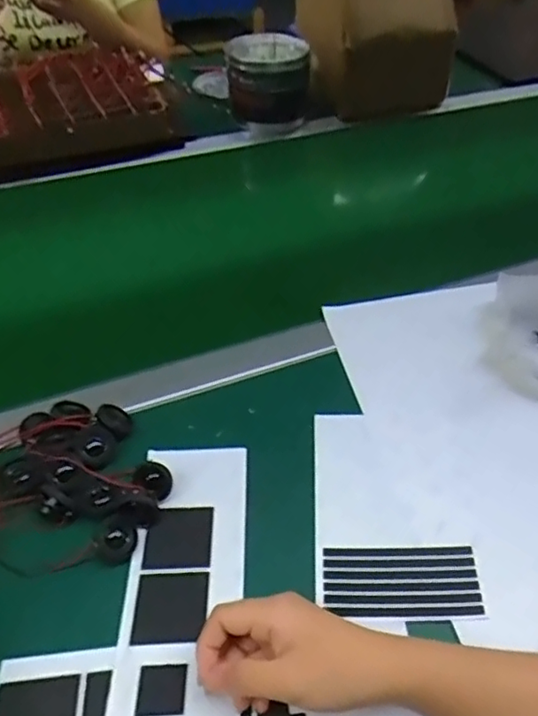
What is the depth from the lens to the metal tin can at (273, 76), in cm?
88.5
